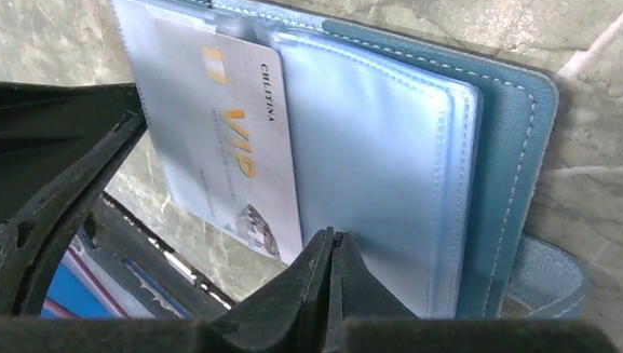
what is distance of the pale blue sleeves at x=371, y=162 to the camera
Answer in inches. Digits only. 4.8
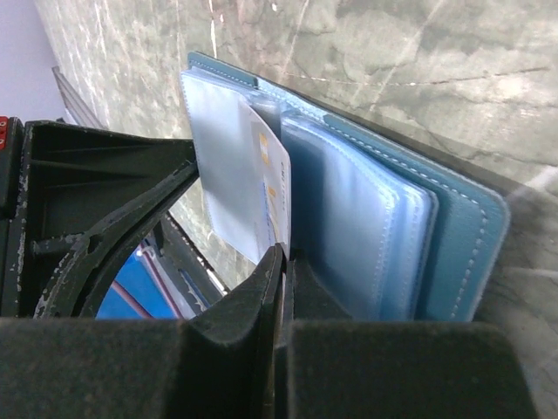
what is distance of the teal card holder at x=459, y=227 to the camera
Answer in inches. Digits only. 3.4
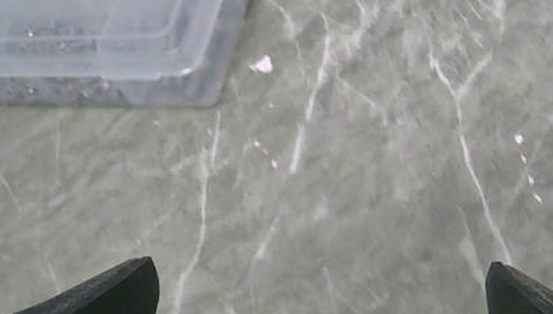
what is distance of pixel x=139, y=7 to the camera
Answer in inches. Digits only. 11.7
